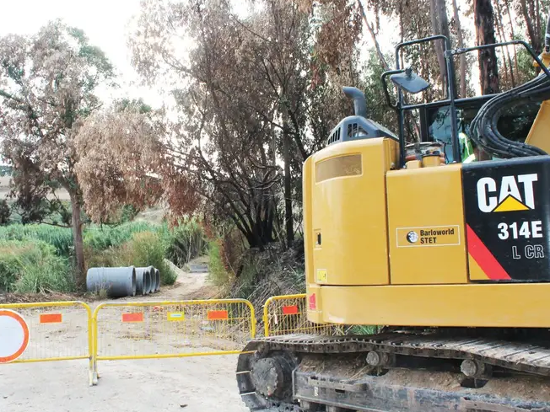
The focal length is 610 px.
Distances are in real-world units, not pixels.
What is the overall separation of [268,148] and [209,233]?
299 cm

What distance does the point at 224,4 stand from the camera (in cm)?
1455

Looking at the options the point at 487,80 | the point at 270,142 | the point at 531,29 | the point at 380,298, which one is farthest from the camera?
the point at 270,142

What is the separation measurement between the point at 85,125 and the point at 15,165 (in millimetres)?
5814

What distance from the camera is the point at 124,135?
48.5 feet

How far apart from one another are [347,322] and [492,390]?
119 centimetres

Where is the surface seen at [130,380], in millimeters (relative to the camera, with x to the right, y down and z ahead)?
(-1972, 2382, 8240)

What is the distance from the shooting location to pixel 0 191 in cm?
7069

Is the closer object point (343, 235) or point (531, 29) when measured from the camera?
point (343, 235)

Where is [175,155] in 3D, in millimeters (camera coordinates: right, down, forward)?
(-2464, -1259, 15082)

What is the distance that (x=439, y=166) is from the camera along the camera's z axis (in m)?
4.89

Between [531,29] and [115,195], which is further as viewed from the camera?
[115,195]

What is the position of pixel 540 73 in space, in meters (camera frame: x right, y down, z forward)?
(2.17, -1.09, 5.17)

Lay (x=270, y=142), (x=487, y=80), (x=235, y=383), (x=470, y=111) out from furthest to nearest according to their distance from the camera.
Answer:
(x=270, y=142)
(x=487, y=80)
(x=235, y=383)
(x=470, y=111)

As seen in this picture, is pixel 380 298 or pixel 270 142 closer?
pixel 380 298

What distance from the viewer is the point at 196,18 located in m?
14.4

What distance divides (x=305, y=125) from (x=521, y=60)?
669 cm

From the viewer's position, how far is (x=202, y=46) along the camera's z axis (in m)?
14.4

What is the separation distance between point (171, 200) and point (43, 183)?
29.1 ft

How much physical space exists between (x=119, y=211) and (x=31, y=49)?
703cm

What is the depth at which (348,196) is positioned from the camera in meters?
5.13

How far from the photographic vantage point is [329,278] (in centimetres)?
528

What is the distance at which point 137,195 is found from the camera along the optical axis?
53.6 ft
